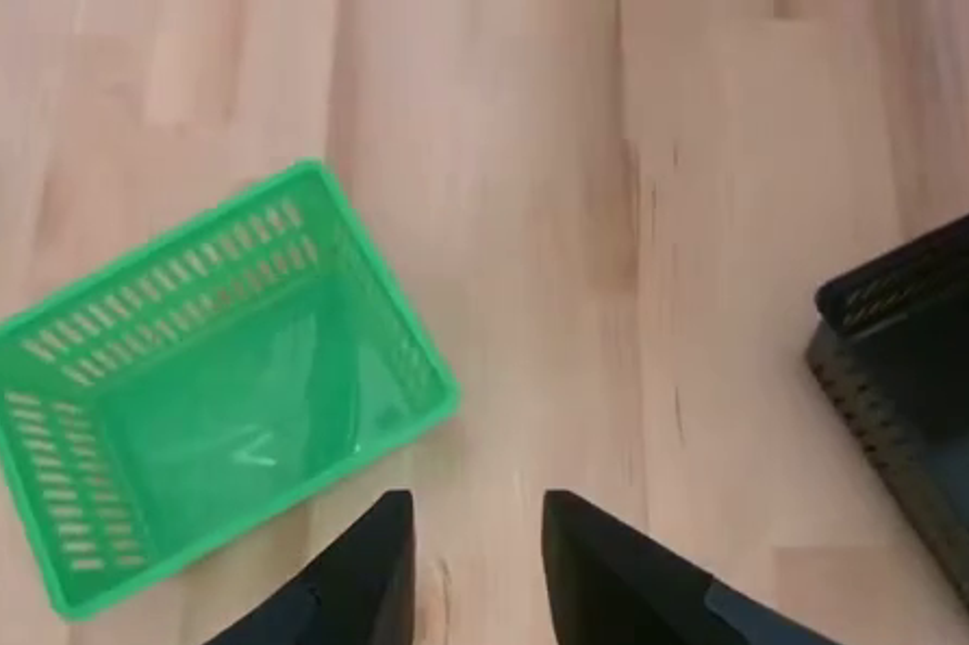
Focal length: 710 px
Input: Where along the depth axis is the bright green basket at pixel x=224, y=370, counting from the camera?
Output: 12.0 inches
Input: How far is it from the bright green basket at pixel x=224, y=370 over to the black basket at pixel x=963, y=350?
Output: 12.0 inches
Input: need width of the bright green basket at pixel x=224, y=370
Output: 5.9 inches
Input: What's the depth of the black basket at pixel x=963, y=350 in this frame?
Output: 11.0 inches
